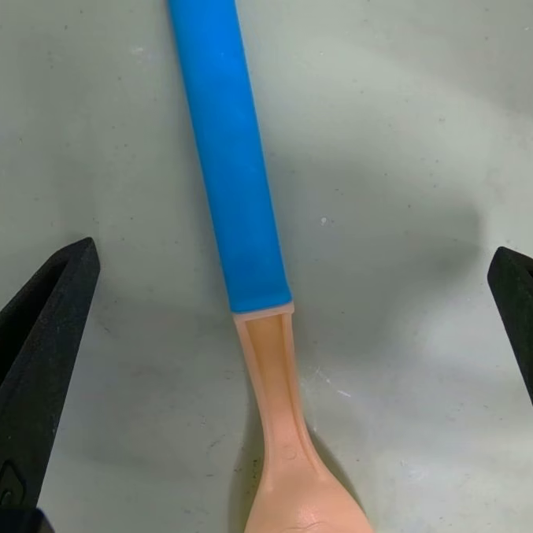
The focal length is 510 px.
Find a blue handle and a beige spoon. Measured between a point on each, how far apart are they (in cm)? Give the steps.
Blue handle: at (246, 221), depth ≈ 9.9 cm
Beige spoon: at (309, 522), depth ≈ 11.8 cm
Gap in the image plane ≈ 6.9 cm
Depth gap = 11.8 - 9.9 = 1.9 cm
Distance = √(gap in the image plane² + depth gap²) = √(6.9² + 1.9²) = 7.2 cm
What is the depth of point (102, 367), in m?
0.115
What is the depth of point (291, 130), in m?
0.104
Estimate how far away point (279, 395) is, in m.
0.111
